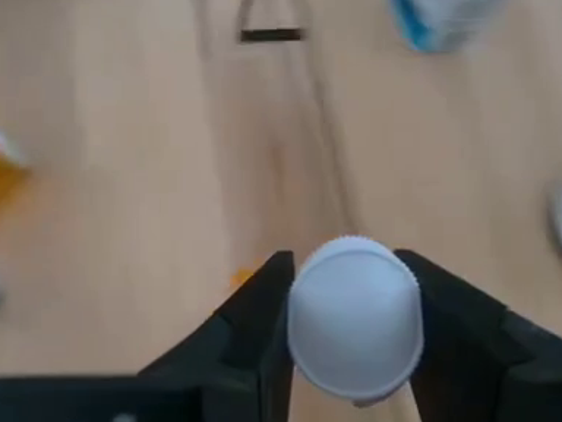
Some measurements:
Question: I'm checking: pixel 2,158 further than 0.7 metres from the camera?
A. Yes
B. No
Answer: B

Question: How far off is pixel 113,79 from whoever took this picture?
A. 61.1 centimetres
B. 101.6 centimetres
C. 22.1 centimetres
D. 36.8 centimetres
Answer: D

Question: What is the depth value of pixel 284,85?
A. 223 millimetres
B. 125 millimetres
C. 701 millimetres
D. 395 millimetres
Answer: D

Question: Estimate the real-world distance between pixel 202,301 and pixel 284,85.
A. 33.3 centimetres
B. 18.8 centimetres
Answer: B

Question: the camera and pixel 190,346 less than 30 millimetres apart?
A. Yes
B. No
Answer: B

